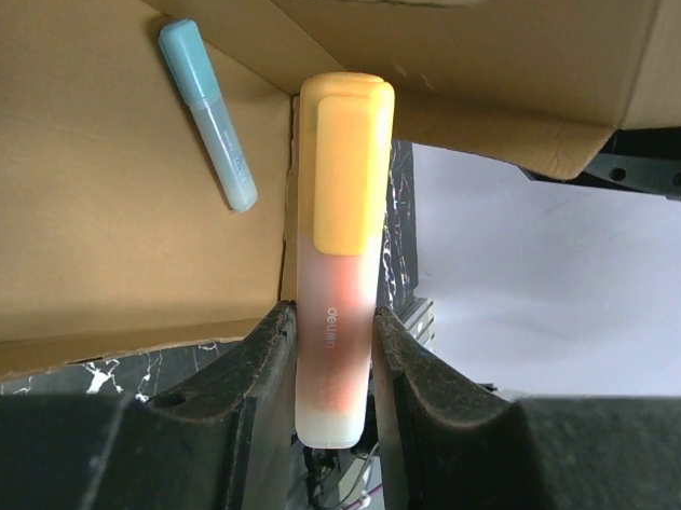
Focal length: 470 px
Where along the depth axis is the blue marker at pixel x=208, y=114, counting from the camera, in cm? Just the number.
27.7

In this picture, how far from the camera is the box floor at pixel x=86, y=211, in cm? Just the number.
22.6

Checking: how far is the highlighter at pixel x=343, y=211 from my camera right now, in cm? Just the number.
12.1

Which is the closer of the two, the spot at pixel x=163, y=121 or the spot at pixel x=28, y=109?
spot at pixel x=28, y=109

Depth of the spot at pixel x=260, y=153 minus depth of the spot at pixel x=532, y=104, in cm? Just the number.
8.3

